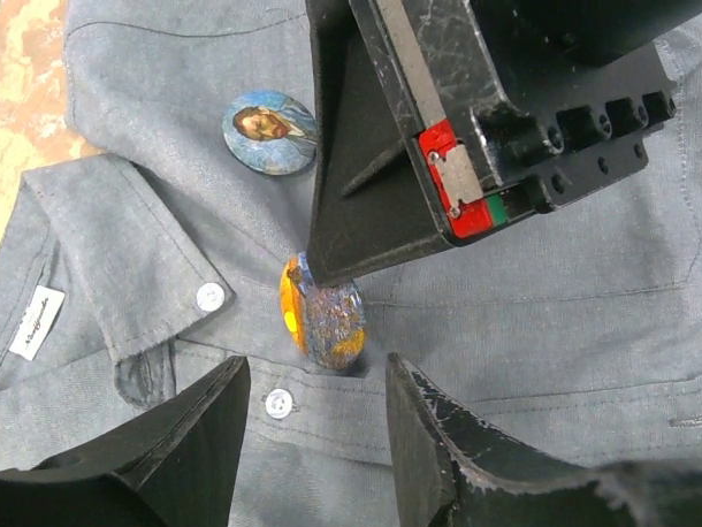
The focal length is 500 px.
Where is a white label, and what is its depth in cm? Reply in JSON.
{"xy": [46, 299], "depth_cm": 22.3}
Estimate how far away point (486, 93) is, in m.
0.074
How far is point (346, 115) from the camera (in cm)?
13.2
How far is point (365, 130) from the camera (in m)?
0.127
